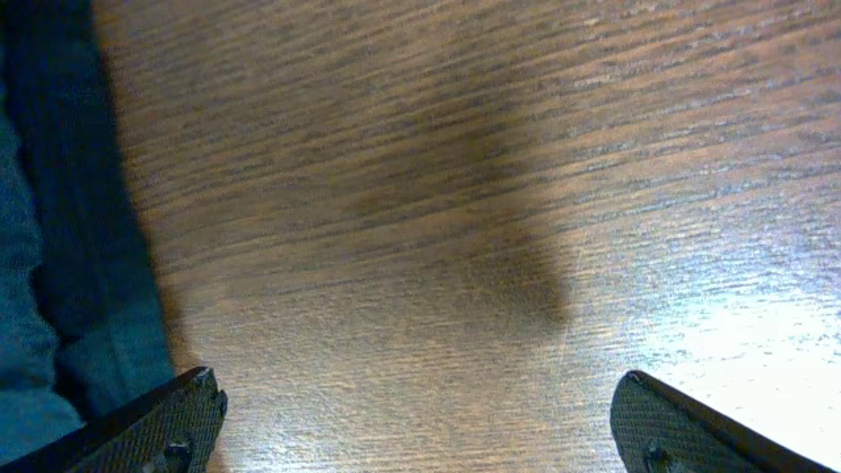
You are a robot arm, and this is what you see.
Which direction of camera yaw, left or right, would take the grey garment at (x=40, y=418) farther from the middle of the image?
right
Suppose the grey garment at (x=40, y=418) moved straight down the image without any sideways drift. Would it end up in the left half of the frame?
yes
